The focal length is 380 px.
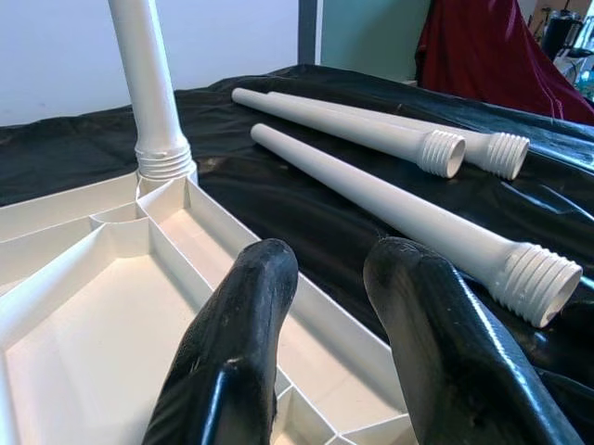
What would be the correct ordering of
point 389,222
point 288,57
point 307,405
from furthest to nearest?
point 288,57
point 389,222
point 307,405

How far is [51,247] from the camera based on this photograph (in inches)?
9.78

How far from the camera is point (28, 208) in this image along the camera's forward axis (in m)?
0.269

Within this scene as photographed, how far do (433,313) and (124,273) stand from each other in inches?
9.23

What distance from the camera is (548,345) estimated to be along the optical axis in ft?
0.742

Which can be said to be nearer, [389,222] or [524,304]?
[524,304]

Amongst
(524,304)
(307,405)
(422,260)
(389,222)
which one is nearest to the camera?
(422,260)

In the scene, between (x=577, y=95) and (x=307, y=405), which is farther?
(x=577, y=95)

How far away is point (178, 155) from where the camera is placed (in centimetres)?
32.3

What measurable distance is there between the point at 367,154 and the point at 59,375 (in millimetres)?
359

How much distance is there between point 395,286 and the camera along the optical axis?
0.268ft

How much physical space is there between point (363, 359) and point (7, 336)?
19.0cm

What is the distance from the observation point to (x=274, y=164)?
0.417 meters

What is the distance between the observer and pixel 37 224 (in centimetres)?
26.6

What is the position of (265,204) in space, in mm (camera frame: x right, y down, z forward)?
(-32, -17, 340)

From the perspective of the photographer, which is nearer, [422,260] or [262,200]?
[422,260]

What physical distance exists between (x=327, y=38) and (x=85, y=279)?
869 millimetres

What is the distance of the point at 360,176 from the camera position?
13.64 inches

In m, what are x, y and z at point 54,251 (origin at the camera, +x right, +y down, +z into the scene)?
(-0.165, 0.019, 0.249)

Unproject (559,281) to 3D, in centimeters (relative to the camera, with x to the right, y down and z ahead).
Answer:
(15.5, 3.5, 22.3)

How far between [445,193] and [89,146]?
0.403 meters

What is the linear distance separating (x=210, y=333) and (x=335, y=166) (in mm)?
317

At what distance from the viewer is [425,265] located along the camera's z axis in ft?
0.247
